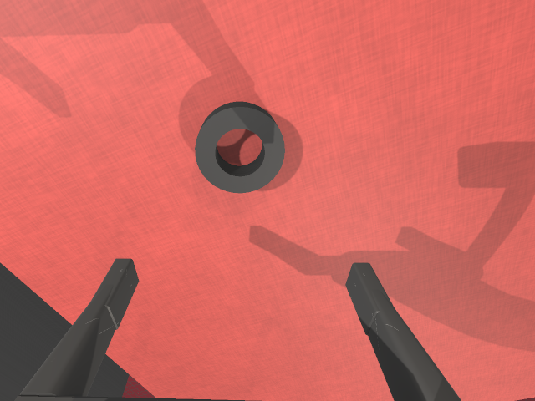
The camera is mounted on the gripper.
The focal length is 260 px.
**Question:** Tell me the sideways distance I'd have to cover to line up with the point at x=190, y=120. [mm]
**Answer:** Should be 36 mm left.

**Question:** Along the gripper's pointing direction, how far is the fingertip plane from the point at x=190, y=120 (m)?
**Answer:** The point at x=190, y=120: 0.085 m.

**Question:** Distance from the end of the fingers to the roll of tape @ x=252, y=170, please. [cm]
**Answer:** Estimated at 7.4 cm.

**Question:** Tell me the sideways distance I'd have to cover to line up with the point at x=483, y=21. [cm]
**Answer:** 13.7 cm right, more or less.

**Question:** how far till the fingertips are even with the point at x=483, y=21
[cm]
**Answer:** Roughly 9.3 cm ahead of the tips.

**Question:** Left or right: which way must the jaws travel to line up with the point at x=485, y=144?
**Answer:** My answer: right.

